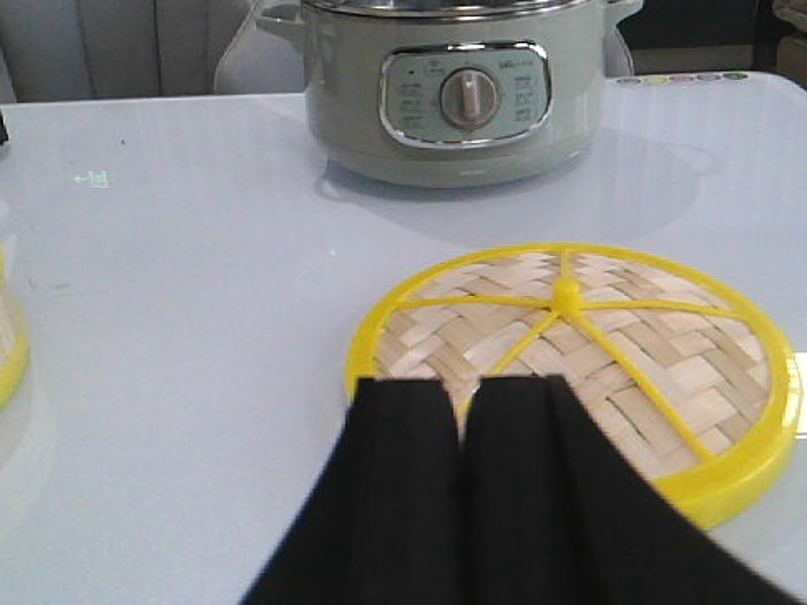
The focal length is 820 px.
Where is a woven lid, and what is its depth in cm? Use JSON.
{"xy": [681, 369], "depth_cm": 37.0}
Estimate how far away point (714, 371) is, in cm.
37.3
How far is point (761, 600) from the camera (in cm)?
6.8
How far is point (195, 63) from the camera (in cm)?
147.5
